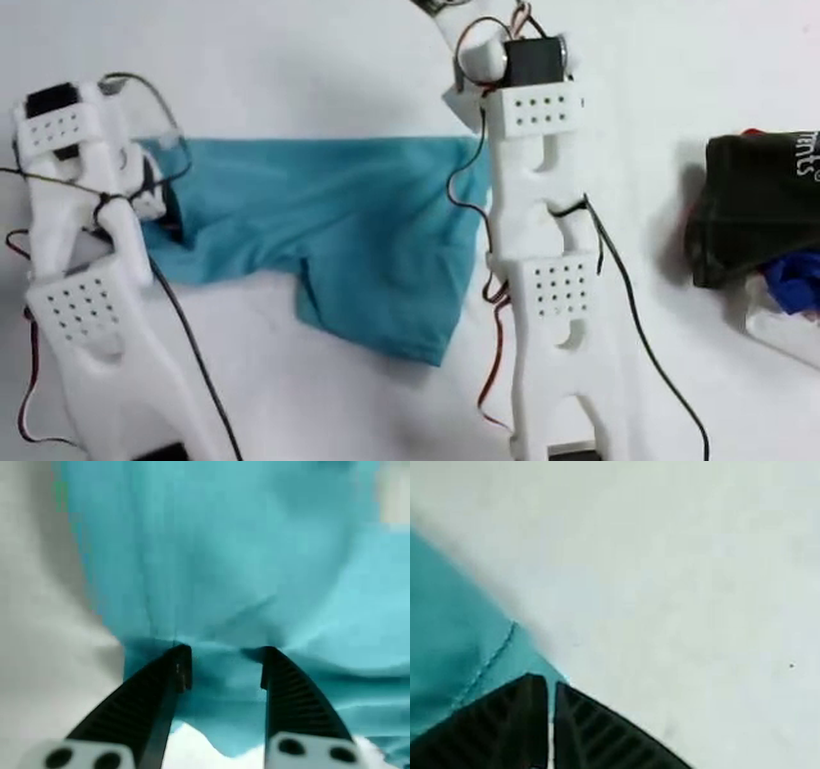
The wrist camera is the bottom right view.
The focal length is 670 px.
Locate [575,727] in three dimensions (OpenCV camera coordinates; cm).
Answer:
(-0.7, 2.0, 11.8)

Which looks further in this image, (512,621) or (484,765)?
(512,621)

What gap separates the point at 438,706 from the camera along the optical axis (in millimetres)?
197

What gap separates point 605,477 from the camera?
21.3cm

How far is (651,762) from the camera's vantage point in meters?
0.109

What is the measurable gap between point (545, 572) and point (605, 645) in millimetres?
31

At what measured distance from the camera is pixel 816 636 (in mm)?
240

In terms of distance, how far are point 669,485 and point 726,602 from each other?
0.044 m

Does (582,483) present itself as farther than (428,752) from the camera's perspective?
Yes

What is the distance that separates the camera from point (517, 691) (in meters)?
0.129

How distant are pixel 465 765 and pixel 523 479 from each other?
119 millimetres

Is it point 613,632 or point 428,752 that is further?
point 613,632

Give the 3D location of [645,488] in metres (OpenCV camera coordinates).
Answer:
(0.010, -0.041, 0.218)

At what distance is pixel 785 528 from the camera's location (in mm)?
234

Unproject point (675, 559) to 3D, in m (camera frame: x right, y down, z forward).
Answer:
(0.020, -0.018, 0.222)

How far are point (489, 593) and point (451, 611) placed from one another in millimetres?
13

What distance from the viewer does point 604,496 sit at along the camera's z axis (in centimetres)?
21.3

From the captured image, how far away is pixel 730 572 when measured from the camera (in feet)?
0.749

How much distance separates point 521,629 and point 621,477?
5.8 cm

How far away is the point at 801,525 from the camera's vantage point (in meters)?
0.236

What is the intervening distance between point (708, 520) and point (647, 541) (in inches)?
0.89
